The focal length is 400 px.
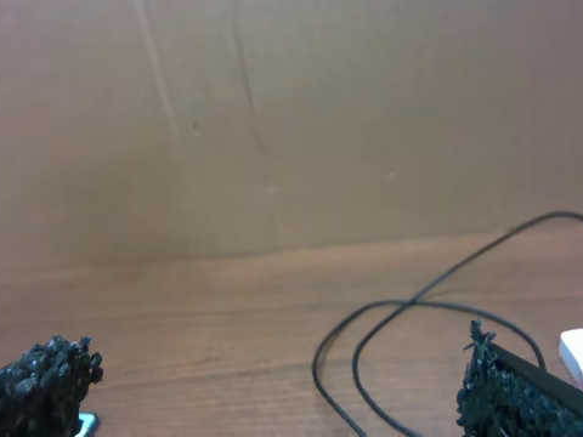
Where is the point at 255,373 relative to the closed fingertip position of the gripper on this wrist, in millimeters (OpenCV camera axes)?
(-36, 134, 331)

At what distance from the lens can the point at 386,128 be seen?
0.574 metres

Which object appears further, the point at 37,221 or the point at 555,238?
the point at 37,221

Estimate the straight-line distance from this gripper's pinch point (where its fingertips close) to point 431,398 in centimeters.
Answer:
32.0

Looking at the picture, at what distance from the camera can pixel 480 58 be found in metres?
0.519

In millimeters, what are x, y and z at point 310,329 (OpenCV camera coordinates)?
(22, 134, 475)

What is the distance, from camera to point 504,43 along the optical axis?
1.662ft

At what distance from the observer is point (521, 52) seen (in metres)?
0.508

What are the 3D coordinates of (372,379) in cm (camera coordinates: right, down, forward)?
(7.9, 15.9, 39.1)

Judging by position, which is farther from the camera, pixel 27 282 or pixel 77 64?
pixel 27 282

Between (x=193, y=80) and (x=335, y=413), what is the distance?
1.603 feet

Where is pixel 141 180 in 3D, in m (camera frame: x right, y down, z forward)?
(-0.261, -0.066, 0.676)

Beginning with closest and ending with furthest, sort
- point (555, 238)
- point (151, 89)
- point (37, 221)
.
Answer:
point (555, 238) → point (151, 89) → point (37, 221)

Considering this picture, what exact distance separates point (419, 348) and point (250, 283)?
271 mm

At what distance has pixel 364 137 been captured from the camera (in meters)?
0.584

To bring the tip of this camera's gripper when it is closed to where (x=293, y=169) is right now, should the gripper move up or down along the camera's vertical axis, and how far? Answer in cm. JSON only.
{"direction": "up", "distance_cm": 11.2}

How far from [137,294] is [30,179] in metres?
0.317

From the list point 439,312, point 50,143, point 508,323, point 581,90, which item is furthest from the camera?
point 50,143

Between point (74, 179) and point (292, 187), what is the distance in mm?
398

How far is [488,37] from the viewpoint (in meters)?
0.507

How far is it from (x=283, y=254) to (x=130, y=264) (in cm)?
30.7

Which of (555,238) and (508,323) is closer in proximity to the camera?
(508,323)

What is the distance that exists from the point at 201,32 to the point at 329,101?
21.1 centimetres

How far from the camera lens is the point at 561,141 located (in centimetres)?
54.3

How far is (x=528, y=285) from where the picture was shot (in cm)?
47.4

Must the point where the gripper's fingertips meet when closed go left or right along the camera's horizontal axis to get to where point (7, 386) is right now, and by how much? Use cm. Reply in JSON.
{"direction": "left", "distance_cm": 4.7}

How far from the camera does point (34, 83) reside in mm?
636
